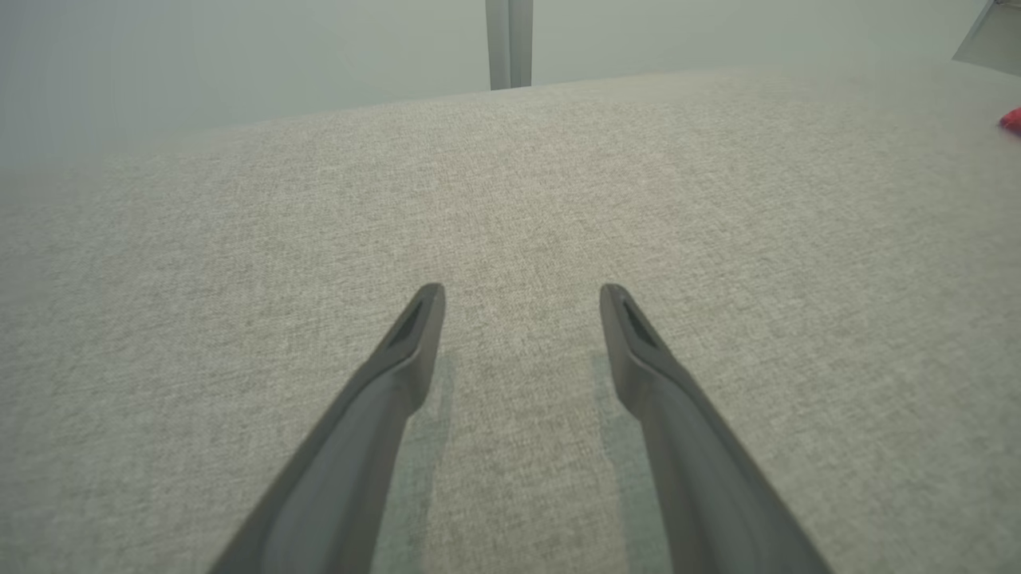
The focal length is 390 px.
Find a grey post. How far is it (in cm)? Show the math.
Position in the image: (509, 43)
Endpoints: (487, 45), (532, 45)
Size in pixels = 532 - 487 = 45 px
Real size: about 7.0 cm
Distance from the camera = focal length * real size / size in pixels = 390 * 7.0 / 45 = 60.7 cm
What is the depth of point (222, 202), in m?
0.18
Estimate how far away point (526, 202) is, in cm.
17.4
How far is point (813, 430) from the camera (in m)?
0.10
